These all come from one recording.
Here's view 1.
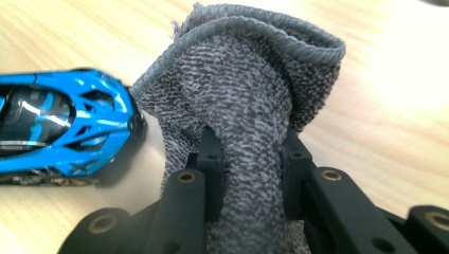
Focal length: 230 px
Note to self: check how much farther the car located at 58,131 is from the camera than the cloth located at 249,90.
I'd say 35 mm.
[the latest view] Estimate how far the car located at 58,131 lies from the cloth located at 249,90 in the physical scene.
Approximately 97 mm.
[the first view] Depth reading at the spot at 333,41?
The depth is 78 mm.
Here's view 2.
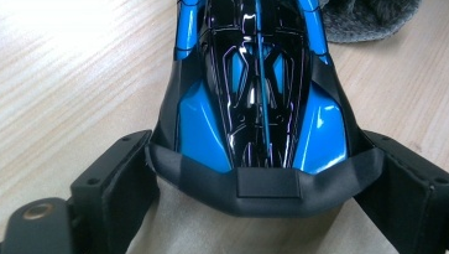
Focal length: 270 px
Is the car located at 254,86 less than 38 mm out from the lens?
No
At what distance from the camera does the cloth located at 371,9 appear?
145 mm or so.
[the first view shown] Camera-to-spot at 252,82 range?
The depth is 77 mm.
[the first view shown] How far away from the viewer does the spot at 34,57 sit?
About 169 mm from the camera.
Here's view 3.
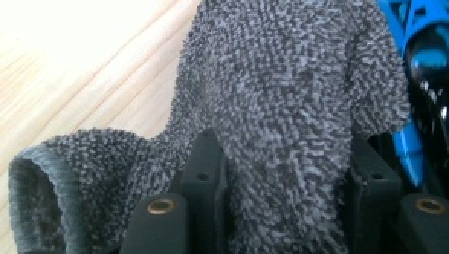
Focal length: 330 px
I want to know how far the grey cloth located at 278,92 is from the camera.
Its depth is about 84 mm.
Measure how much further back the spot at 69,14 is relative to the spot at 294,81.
It's 101 mm farther away.
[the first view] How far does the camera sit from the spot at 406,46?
Estimated at 161 mm.
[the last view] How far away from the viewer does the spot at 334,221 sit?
I'd say 76 mm.
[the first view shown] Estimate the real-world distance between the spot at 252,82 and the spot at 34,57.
Roughly 179 mm.
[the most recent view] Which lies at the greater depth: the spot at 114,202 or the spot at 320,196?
The spot at 114,202 sits farther back.
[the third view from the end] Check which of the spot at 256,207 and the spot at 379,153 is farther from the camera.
The more distant is the spot at 379,153.
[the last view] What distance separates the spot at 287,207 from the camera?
Depth: 77 mm.
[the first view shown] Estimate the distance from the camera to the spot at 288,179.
I'd estimate 73 mm.
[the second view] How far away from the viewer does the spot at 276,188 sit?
Roughly 66 mm from the viewpoint.
